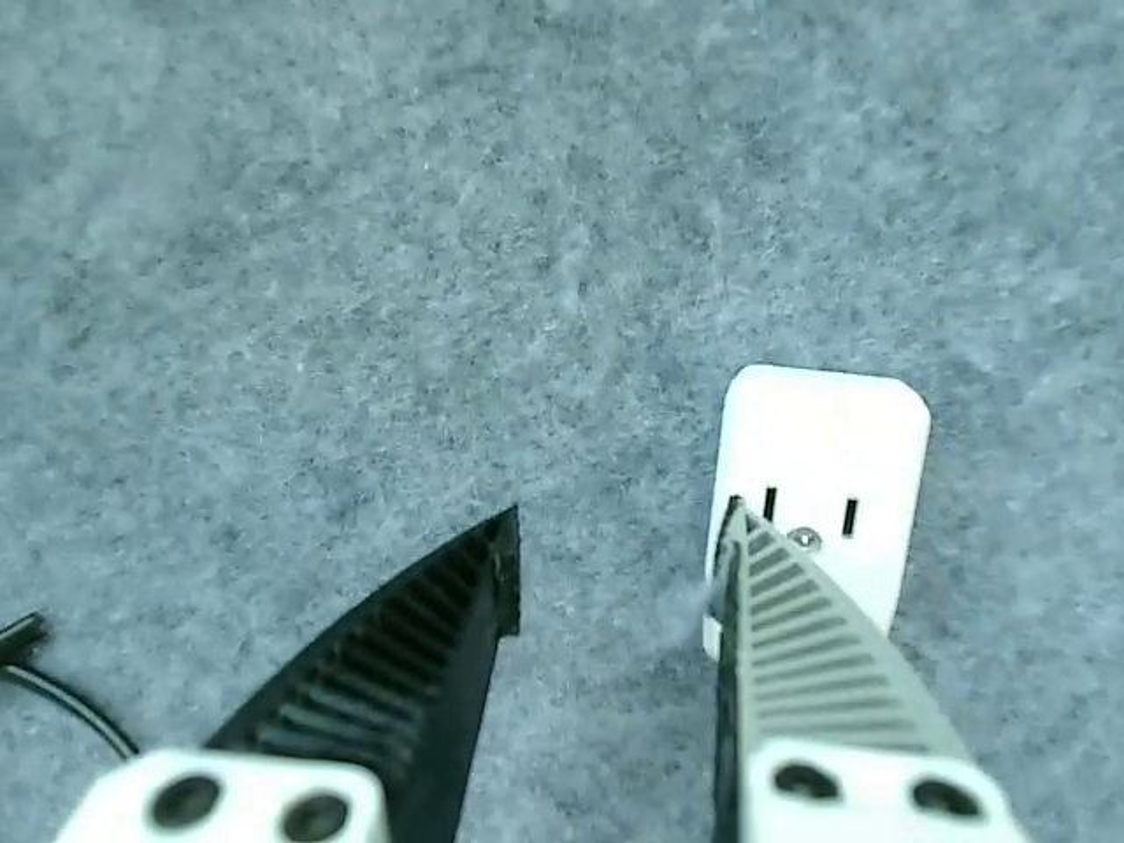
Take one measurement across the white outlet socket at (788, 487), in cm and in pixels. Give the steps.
Real size ≈ 3.3 cm
Edge pixels: (716, 474), (913, 510)
Size in pixels = sqrt((913 - 716)^2 + (510 - 474)^2) = 200 px
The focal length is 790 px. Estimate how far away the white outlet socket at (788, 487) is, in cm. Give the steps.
Depth = focal length * real size / size in pixels = 790 * 3.3 / 200 = 13.0 cm
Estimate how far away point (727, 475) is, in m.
0.139
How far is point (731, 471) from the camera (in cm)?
13.8
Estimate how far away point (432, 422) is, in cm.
14.6
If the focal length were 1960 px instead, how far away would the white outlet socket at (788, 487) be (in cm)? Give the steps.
Depth = focal length * real size / size in pixels = 1960 * 3.3 / 200 = 32.3 cm
